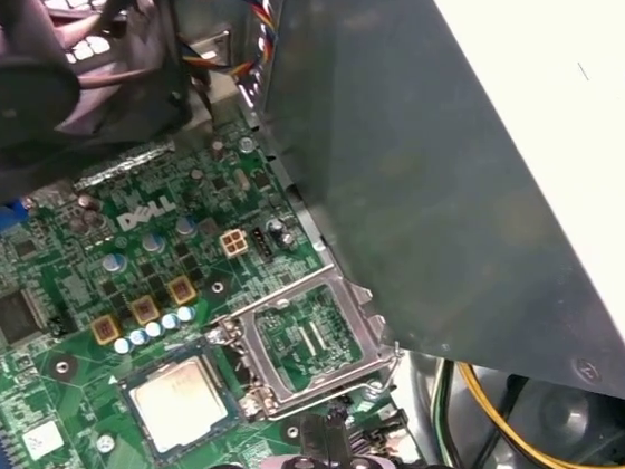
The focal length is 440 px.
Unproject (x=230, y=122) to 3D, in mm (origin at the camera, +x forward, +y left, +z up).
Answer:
(220, 41, 56)

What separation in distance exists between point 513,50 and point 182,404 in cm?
17.7

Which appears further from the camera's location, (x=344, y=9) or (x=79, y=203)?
(x=79, y=203)

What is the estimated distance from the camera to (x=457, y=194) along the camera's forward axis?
0.348ft

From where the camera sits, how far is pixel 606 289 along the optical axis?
0.081 m

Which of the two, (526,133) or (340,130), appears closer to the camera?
(526,133)

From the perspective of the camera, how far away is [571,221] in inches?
3.22

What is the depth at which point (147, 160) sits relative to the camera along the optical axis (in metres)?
0.209

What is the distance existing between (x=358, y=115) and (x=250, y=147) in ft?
0.318

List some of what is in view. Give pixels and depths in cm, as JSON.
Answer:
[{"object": "cpu", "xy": [179, 402], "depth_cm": 18.7}]

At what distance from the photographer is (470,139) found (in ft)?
0.306

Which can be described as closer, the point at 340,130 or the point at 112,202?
the point at 340,130

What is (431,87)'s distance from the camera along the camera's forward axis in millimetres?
97

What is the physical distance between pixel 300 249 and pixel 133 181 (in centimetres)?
8.6

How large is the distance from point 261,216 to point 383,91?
11.3cm

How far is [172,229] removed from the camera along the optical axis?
0.206 meters

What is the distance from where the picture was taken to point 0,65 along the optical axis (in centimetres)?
9.5

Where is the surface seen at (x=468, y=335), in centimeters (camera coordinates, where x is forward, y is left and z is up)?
(13.4, -4.7, -3.0)
